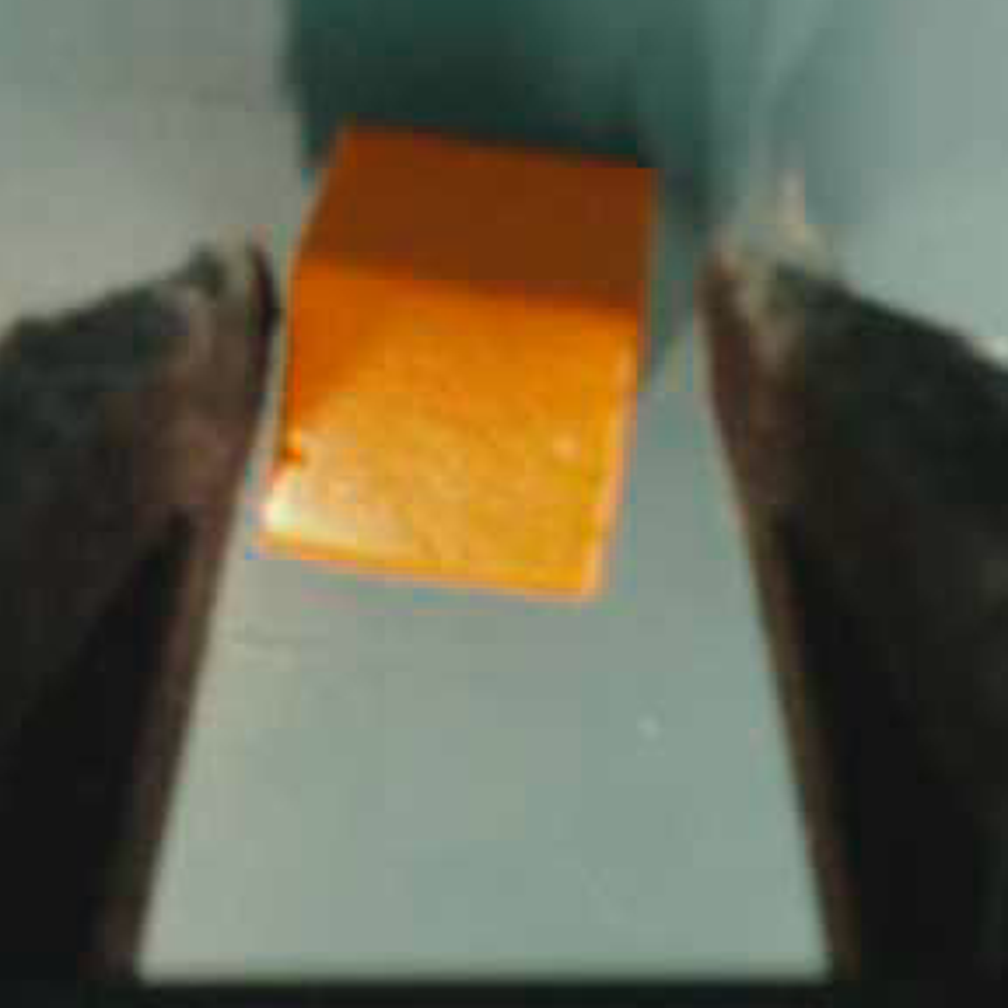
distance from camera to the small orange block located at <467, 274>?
15.2 centimetres.

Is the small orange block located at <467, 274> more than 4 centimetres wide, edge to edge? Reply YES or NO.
NO.

